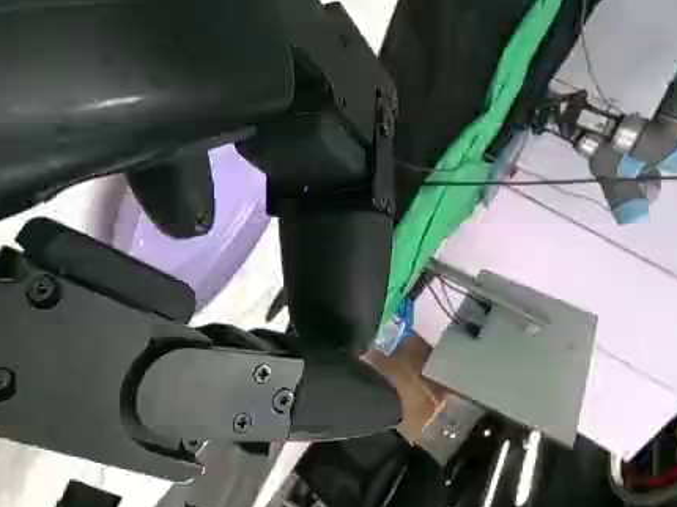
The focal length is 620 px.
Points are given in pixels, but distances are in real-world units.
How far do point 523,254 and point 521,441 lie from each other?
4064mm

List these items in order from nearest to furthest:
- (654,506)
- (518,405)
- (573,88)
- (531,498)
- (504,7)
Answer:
(504,7), (518,405), (573,88), (654,506), (531,498)

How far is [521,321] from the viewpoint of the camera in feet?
5.30

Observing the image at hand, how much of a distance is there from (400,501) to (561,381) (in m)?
1.06

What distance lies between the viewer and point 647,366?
2300 millimetres

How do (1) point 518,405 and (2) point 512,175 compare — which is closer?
(1) point 518,405

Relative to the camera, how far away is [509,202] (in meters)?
2.29

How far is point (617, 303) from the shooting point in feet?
7.41

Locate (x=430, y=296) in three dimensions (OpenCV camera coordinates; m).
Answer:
(0.332, 0.159, 2.275)

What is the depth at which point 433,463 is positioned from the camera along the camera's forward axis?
235.6cm

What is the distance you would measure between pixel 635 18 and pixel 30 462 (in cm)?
219.5

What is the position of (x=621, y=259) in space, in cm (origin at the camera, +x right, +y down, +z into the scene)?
(97.8, 2.1, 220.1)

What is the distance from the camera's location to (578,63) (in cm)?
208.8

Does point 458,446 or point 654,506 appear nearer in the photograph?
point 654,506

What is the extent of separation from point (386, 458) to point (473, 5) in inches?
73.43

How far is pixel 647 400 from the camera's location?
233.2cm

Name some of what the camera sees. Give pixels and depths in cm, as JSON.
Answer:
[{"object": "plate", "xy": [241, 203], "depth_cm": 46.5}]

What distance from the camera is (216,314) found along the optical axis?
22.56 inches
